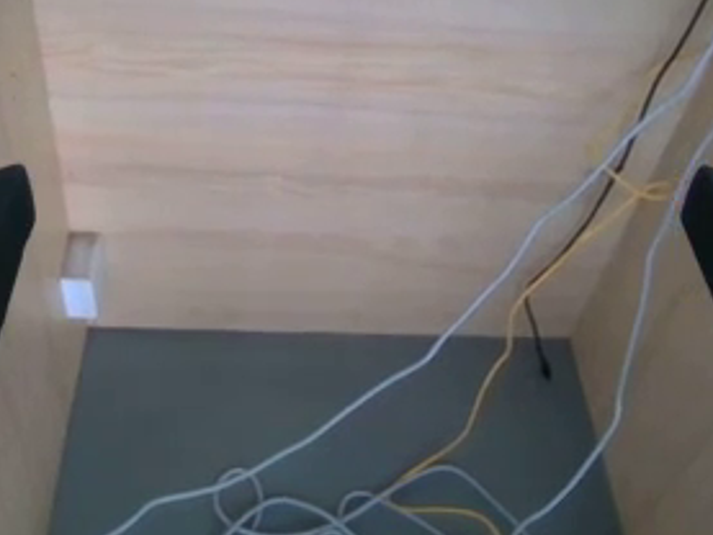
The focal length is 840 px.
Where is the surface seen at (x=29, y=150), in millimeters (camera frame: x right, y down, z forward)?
(-338, -119, 882)

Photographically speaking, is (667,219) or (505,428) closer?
(667,219)

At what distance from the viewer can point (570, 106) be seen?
1.01m

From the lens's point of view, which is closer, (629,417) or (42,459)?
(42,459)

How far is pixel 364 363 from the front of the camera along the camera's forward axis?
126.7 centimetres

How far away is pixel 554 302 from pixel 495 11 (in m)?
0.49

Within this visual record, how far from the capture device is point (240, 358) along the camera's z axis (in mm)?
1246

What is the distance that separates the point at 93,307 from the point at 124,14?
1.264ft

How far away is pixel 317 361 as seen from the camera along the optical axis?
126.1 centimetres

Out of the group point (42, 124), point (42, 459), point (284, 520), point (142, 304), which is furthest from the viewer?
point (142, 304)

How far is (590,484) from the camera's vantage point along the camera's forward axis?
1202 mm

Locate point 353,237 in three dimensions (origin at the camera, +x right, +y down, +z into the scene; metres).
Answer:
(-0.005, -0.036, 1.152)

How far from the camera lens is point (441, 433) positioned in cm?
121.8

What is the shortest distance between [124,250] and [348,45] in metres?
0.42

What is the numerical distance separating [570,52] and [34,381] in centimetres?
69.2

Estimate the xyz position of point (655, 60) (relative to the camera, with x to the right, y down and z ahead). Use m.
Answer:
(0.326, -0.226, 0.975)

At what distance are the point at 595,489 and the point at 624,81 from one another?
546 mm

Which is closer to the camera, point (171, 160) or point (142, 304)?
point (171, 160)

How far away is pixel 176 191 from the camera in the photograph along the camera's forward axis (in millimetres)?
1065

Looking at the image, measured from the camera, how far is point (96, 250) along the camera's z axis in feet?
3.58

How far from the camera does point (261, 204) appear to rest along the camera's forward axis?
1093 mm

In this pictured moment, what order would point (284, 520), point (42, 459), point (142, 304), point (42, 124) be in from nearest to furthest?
point (42, 124), point (42, 459), point (284, 520), point (142, 304)

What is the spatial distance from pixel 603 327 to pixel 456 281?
0.675 feet
